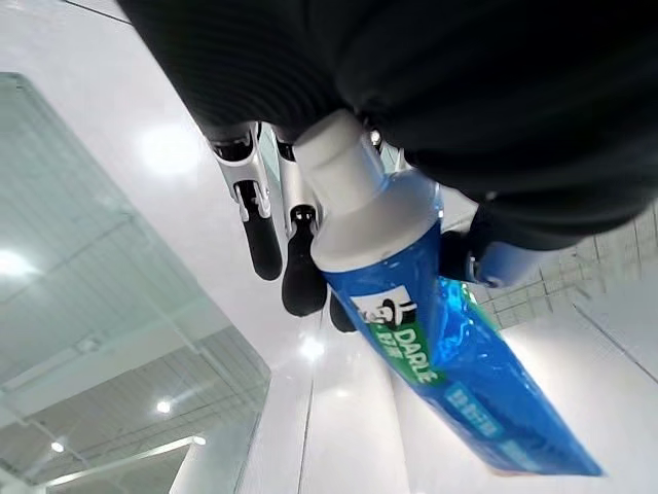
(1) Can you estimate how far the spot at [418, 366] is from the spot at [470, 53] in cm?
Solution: Approx. 10.1cm
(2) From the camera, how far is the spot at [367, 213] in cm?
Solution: Approx. 9.6cm
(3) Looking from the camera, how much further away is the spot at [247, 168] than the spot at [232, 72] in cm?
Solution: Approx. 6.3cm
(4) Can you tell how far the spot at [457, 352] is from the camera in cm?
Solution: Approx. 12.0cm
